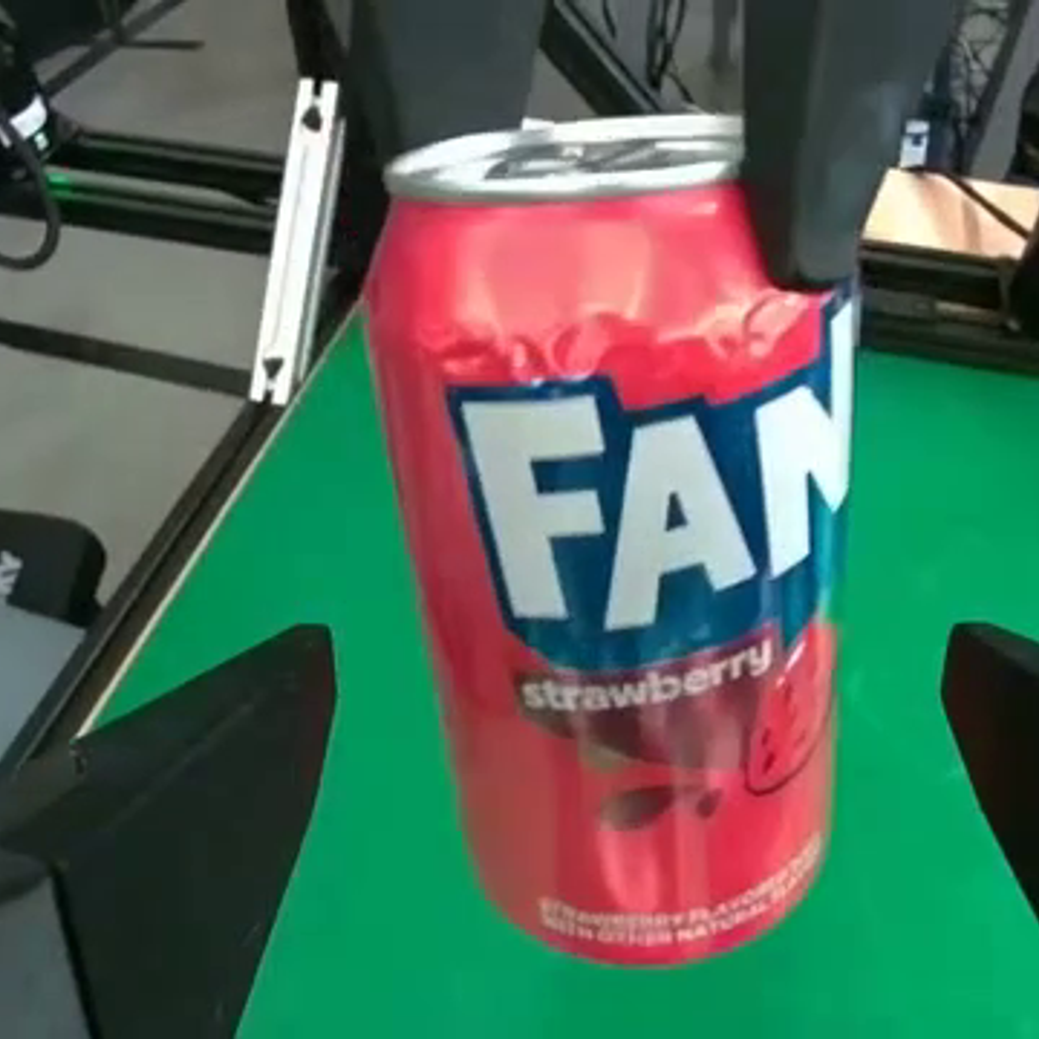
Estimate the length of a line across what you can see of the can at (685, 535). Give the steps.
Physical size ≈ 5.5 cm
Endpoints: (413, 569), (840, 516)
Size in pixels = √((840 - 413)² + (569 - 516)²) = 430 px
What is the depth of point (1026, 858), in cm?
9.3
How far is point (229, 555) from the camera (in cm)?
38.9
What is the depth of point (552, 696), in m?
0.119
